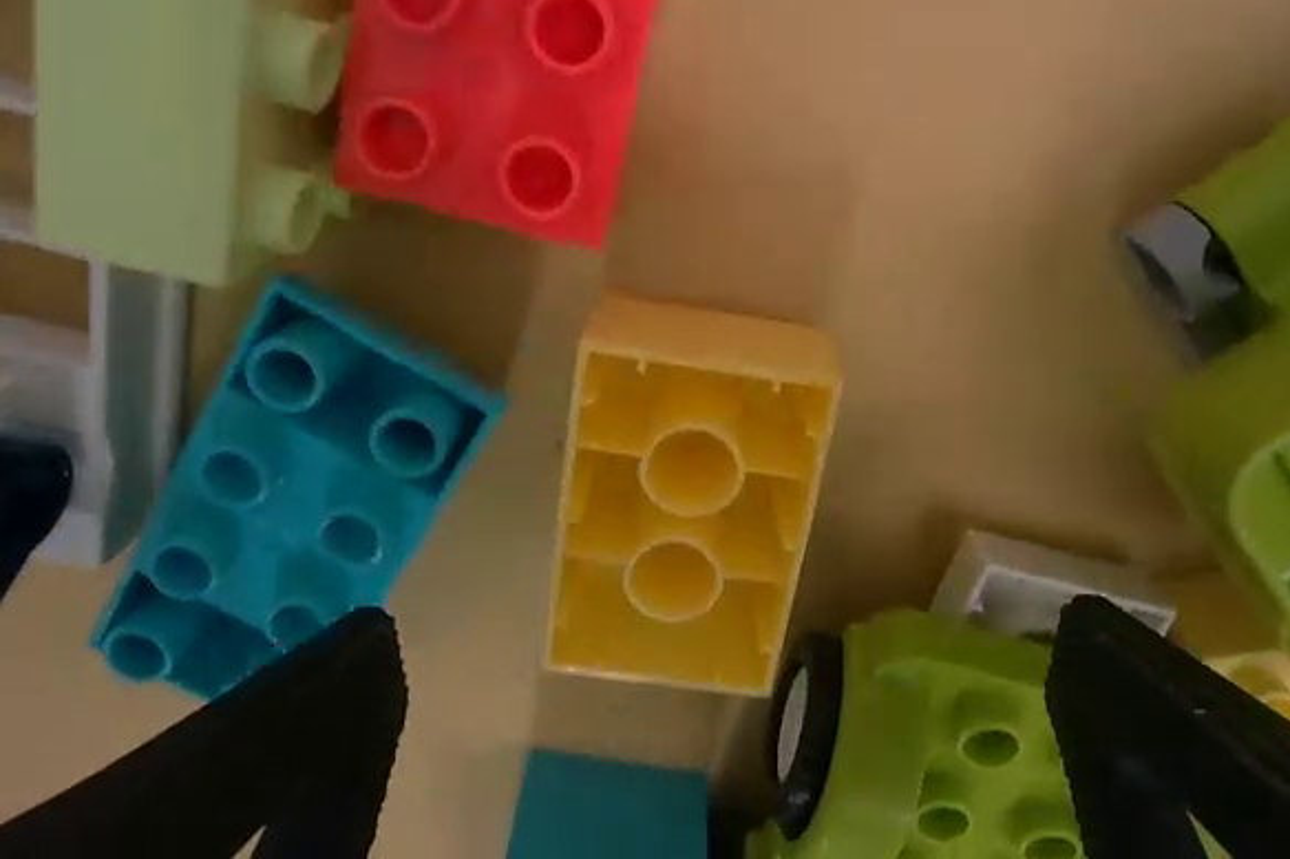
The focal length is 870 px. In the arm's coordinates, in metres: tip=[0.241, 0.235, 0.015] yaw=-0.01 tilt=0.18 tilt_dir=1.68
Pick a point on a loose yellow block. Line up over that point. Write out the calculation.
Loose yellow block: at (690, 495)
Spot straight below the gripper: (733, 549)
Offset right in the picture ≈ -0.005 m
Offset up in the picture ≈ 0.009 m
Picture right, in the arm's axes = (cos(yaw), sin(yaw)) = (cos(-0.01), sin(-0.01)) = (1.000, -0.010)
Picture up, in the arm's axes = (-sin(yaw), cos(yaw)) = (0.010, 1.000)
Move = offset right × picture right + offset up × picture up = -0.005 × (1.000, -0.010) + 0.009 × (0.010, 1.000) = (-0.005, 0.009) m
New position = tip + move = (0.241, 0.235) + (-0.005, 0.009) = (0.236, 0.244) m
Distance to move = √((-0.005)² + 0.009²) = 0.010 m
Lined up to begin with (within 0.02 m)? 0.010 < 0.02, so yes
